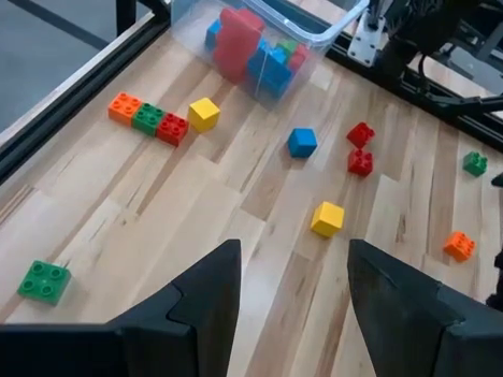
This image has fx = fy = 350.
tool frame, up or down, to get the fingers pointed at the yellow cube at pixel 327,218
Down.
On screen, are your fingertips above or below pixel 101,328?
Above.
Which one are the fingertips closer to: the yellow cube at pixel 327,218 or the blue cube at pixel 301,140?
The yellow cube.
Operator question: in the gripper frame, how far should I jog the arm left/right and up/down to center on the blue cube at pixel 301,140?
Right 0.037 m; down 0.037 m.
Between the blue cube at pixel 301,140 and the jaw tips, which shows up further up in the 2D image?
The blue cube at pixel 301,140.
